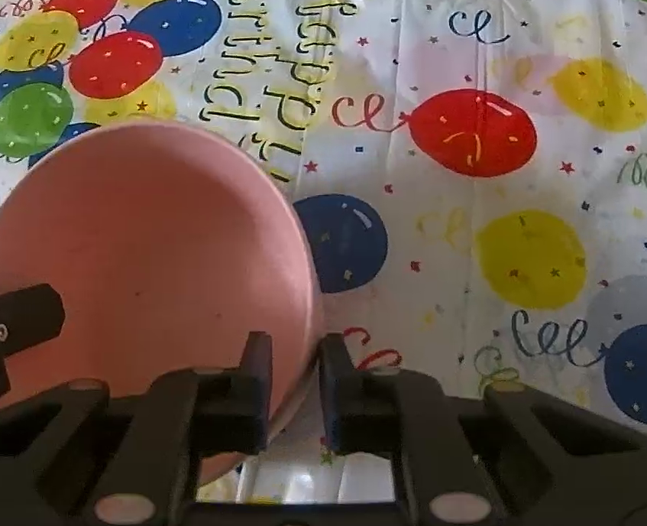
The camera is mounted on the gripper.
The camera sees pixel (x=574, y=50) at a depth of 23.1 centimeters.
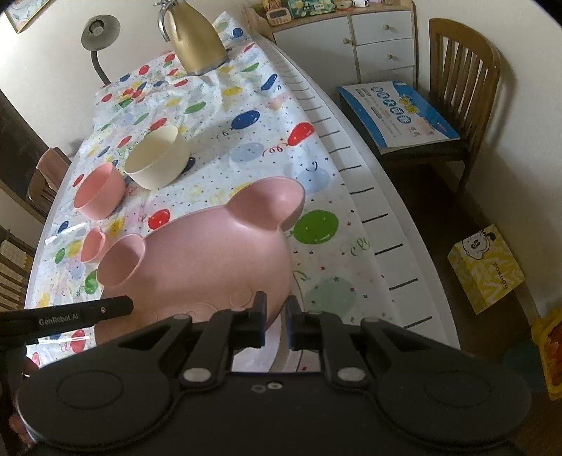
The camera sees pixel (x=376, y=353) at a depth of 7.0 centimeters.
